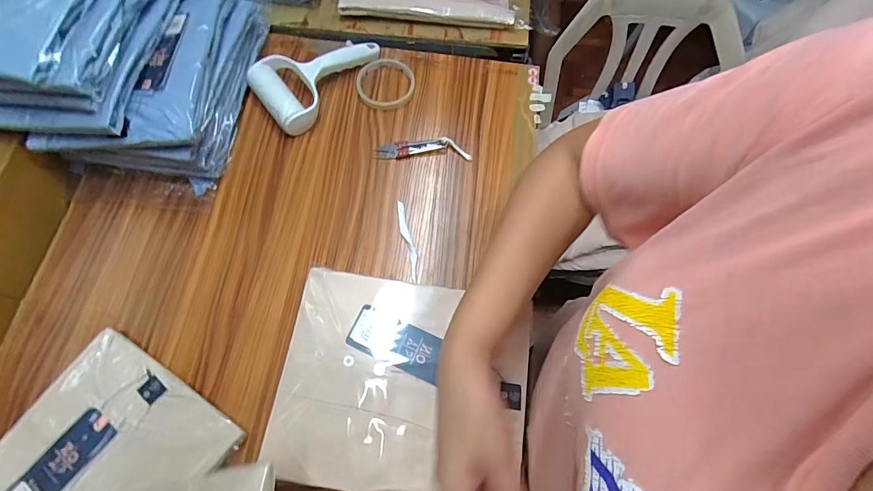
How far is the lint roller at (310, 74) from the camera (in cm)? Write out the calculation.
Edges: (284, 132), (374, 43)
True size ≈ 18.6 cm
Size in the image = sqrt((374 - 284)^2 + (132 - 43)^2) = 127 px
Focal length ≈ 420 px
Distance = focal length * true size / size in the image = 420 * 18.6 / 127 = 61.5 cm
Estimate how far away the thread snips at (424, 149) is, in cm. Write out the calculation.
Edges: (376, 154), (472, 156)
True size ≈ 13.4 cm
Size in the image = sqrt((472 - 376)^2 + (156 - 154)^2) = 96 px
Distance = focal length * true size / size in the image = 420 * 13.4 / 96 = 58.6 cm
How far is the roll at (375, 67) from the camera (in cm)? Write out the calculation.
Edges: (355, 83), (416, 83)
True size ≈ 9.0 cm
Size in the image = 416 - 355 = 61 px
Distance = focal length * true size / size in the image = 420 * 9.0 / 61 = 62.0 cm
